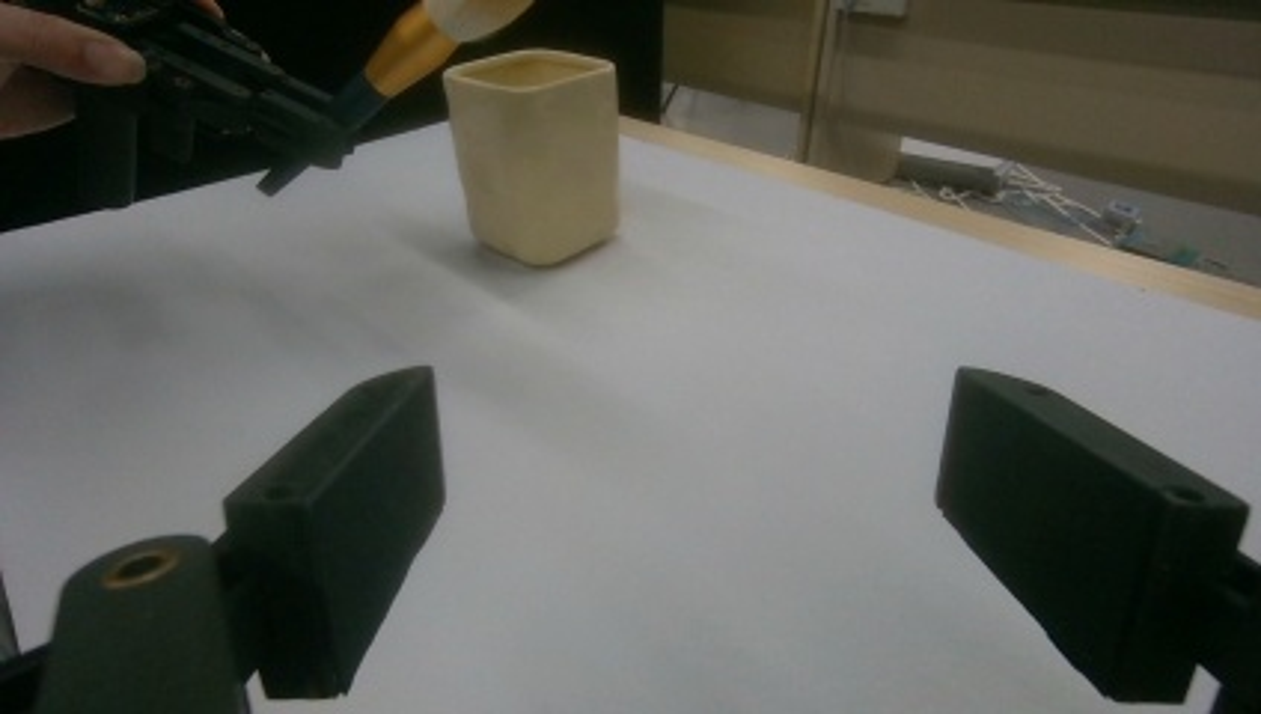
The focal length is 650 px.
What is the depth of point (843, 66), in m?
1.634
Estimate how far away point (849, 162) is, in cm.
186.3
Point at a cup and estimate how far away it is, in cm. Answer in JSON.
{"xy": [530, 96], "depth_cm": 33.8}
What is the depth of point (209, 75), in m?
0.292
